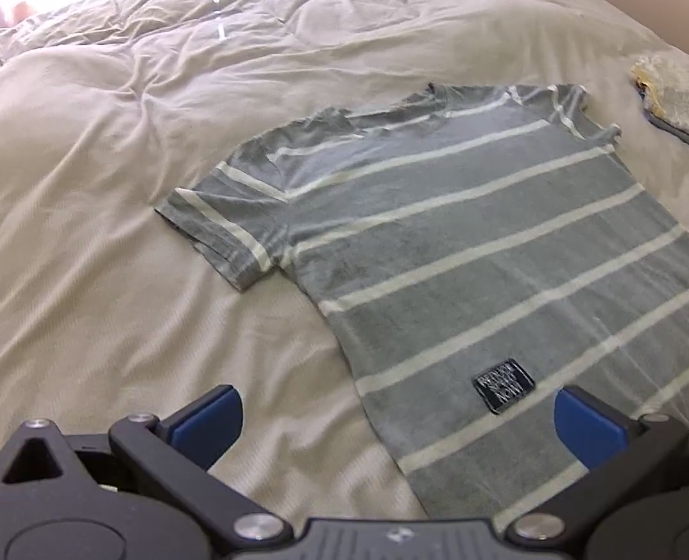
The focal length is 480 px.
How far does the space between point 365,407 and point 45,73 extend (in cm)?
67.6

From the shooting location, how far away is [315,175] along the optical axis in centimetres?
54.5

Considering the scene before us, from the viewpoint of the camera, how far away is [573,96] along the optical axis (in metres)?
0.65

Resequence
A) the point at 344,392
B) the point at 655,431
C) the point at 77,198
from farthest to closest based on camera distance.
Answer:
1. the point at 77,198
2. the point at 344,392
3. the point at 655,431

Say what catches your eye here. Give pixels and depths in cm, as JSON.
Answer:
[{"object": "white duvet", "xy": [88, 153], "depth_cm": 48.5}]

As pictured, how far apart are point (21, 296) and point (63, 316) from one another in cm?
4.9

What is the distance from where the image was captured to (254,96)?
64.1 cm

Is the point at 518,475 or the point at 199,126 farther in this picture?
the point at 199,126

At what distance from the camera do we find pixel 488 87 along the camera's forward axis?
68.3 cm

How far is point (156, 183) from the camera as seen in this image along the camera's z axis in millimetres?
525

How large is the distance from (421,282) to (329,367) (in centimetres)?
12.3

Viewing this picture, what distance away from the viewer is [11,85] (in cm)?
54.4

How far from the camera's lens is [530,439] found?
36.0 cm

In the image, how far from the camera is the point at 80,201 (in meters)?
0.45

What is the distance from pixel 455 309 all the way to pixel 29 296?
0.40m

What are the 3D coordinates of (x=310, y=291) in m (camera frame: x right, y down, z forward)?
(-0.032, 0.010, 0.440)

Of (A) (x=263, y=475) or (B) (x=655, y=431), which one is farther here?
(A) (x=263, y=475)

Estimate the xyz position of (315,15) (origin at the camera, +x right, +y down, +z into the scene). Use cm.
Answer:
(-7.1, -52.8, 85.7)
